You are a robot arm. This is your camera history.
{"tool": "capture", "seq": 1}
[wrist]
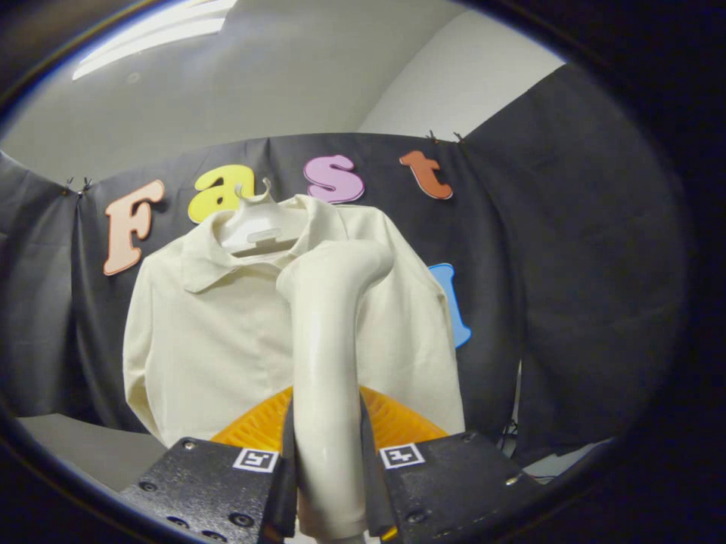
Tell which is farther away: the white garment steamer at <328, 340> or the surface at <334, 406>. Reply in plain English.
When the white garment steamer at <328, 340> and the surface at <334, 406> are compared by camera distance, the farther is the white garment steamer at <328, 340>.
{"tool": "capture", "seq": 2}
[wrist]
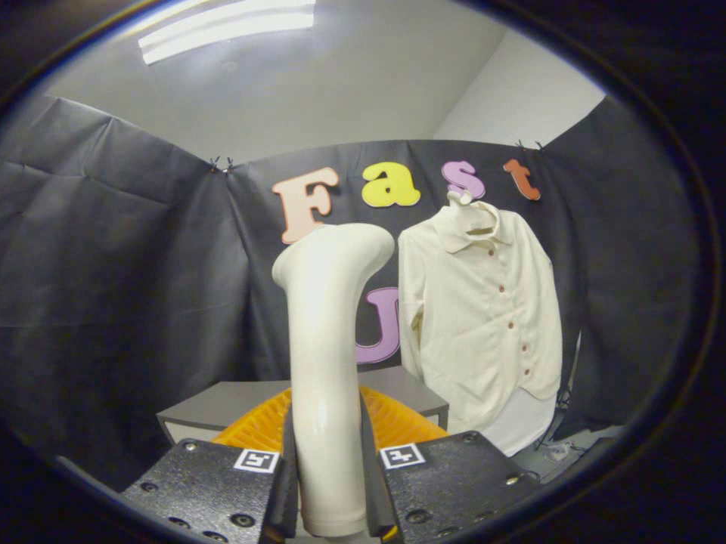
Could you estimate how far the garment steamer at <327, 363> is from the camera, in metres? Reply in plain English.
In camera coordinates, the garment steamer at <327, 363> has a depth of 0.109m.
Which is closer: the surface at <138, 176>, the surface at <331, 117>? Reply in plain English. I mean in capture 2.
Looking at the surface at <138, 176> and the surface at <331, 117>, the camera sits closer to the surface at <138, 176>.
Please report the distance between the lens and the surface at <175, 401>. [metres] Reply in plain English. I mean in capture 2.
From where the picture was taken, the surface at <175, 401> is about 0.423m away.
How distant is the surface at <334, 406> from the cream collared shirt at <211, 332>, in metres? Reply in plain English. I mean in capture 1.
distance from the cream collared shirt at <211, 332> to the surface at <334, 406> is roughly 0.206m
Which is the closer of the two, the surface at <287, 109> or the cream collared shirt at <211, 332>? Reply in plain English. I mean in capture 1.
The surface at <287, 109> and the cream collared shirt at <211, 332> differ in depth, and the closer of them is the cream collared shirt at <211, 332>.
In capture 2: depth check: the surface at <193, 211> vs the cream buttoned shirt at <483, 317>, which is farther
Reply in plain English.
Measured from the camera, the farther of the surface at <193, 211> and the cream buttoned shirt at <483, 317> is the surface at <193, 211>.
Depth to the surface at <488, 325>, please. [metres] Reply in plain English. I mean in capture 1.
The surface at <488, 325> sits 0.702m from the camera.
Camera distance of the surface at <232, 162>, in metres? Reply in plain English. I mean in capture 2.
Measured from the camera, the surface at <232, 162> is 0.974m away.
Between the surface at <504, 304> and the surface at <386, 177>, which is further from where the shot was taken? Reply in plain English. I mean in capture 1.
Between the surface at <386, 177> and the surface at <504, 304>, the object deeper in the scene is the surface at <386, 177>.
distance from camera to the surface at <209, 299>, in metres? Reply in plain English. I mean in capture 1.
Looking through the camera, the surface at <209, 299> is about 0.243m away.
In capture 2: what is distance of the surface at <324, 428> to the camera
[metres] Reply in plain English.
The estimated depth of the surface at <324, 428> from the camera is 0.086m.
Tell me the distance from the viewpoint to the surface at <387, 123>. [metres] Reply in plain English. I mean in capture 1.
The surface at <387, 123> appears at a camera distance of 1.757m.
